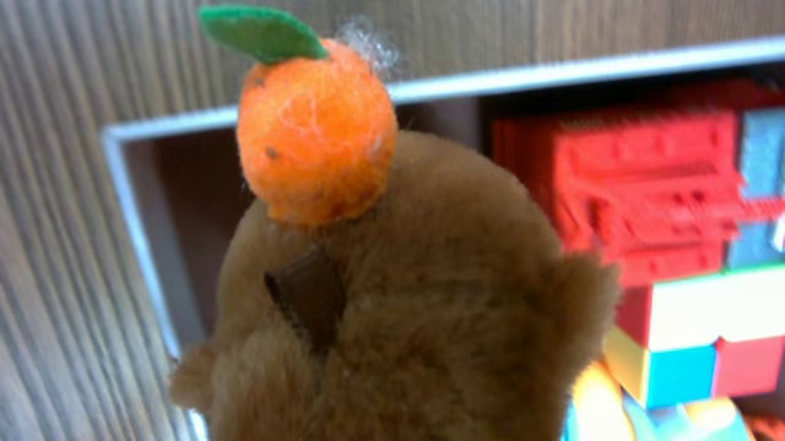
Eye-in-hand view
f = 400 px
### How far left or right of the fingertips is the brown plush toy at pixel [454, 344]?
0.012 m right

